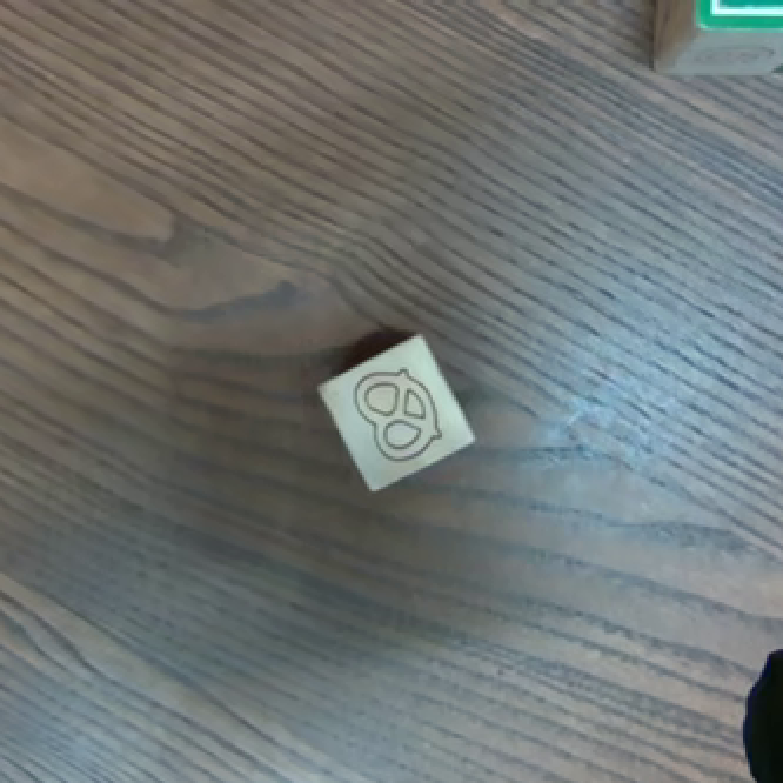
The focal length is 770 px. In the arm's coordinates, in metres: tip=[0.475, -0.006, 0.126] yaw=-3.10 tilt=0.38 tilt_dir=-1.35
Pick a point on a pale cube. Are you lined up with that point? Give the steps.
Pale cube: at (398, 417)
Where the gripper would land: (369, 503)
Gap right in the picture ≈ 0.007 m
Gap up in the picture ≈ 0.028 m
Picture right, in the arm's axes = (cos(yaw), sin(yaw)) = (cos(-3.10), sin(-3.10)) = (-0.999, -0.042)
Picture up, in the arm's axes = (-sin(yaw), cos(yaw)) = (0.042, -0.999)
Move = gap right × picture right + gap up × picture up = 0.007 × (-0.999, -0.042) + 0.028 × (0.042, -0.999) = (-0.006, -0.028) m
New position = tip + move = (0.475, -0.006) + (-0.006, -0.028) = (0.469, -0.034) m
Length of the move = √((-0.006)² + (-0.028)²) = 0.029 m
Lined up (within 0.02 m)? 0.029 ≥ 0.02, so no
